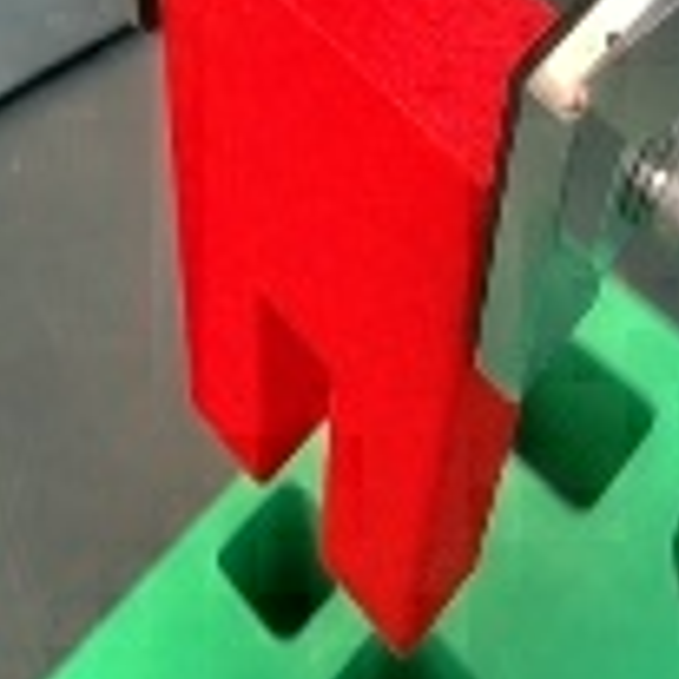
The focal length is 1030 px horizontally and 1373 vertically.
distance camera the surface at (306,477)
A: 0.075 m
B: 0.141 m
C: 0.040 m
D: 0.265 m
D
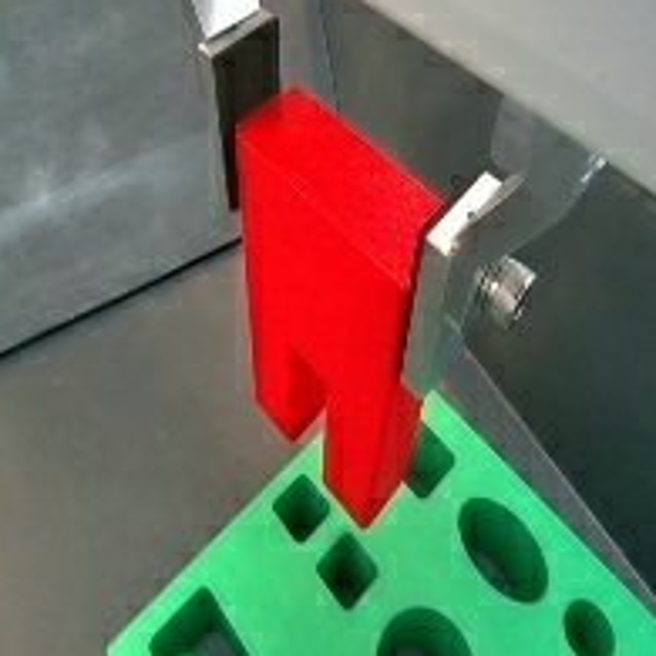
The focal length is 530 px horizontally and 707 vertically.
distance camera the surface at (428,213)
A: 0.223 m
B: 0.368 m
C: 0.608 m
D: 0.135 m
D
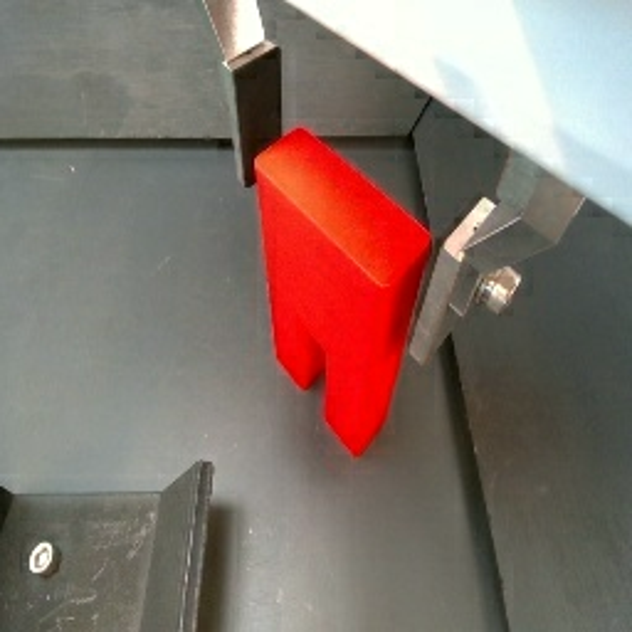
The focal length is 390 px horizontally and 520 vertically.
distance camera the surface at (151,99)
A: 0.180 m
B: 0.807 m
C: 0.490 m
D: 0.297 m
D
